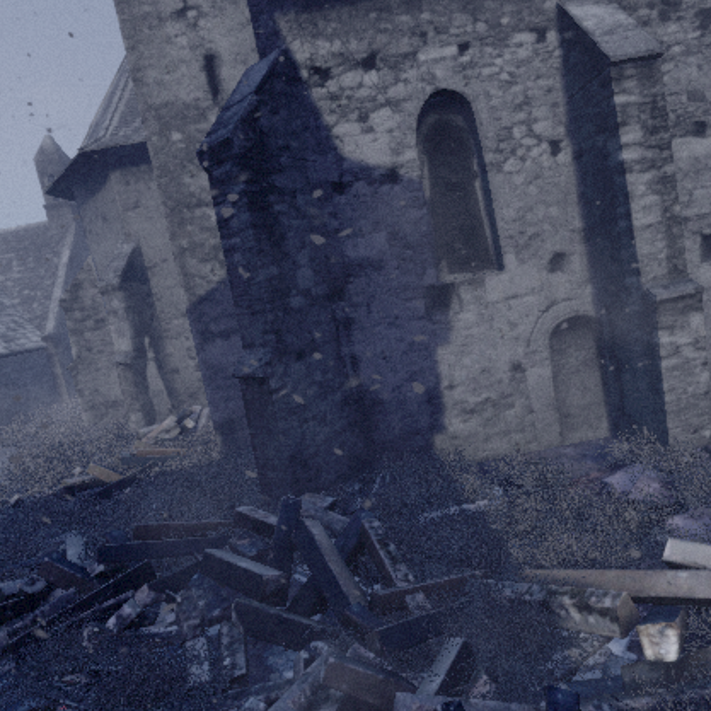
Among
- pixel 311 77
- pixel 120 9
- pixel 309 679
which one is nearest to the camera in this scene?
pixel 309 679

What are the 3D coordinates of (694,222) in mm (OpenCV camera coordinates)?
(5033, -1959, 7905)

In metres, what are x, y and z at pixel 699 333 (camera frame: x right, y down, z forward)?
(4.29, -0.27, 6.61)

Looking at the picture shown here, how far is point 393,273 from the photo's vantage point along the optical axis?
7924mm

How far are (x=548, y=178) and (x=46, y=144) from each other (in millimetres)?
29144

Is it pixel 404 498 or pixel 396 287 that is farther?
pixel 396 287

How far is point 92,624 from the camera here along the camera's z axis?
17.0ft

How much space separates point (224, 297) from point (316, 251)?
10.6ft

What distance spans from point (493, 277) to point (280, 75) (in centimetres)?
397

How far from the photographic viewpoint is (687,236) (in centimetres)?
793

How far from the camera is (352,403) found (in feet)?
26.4

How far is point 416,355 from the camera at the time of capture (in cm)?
807

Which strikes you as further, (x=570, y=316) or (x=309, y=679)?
(x=570, y=316)

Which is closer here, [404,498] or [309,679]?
[309,679]

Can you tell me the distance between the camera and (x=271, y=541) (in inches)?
243

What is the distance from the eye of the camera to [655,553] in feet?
14.6

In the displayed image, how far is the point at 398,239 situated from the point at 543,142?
248 centimetres

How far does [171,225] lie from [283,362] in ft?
15.1

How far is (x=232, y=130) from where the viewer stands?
6.64 m

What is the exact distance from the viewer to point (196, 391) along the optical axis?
48.4 ft

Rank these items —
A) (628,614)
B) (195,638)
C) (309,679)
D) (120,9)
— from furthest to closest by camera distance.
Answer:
(120,9) → (195,638) → (309,679) → (628,614)

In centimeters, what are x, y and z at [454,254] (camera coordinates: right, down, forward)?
(151, -151, 824)

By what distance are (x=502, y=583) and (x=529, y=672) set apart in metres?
0.62
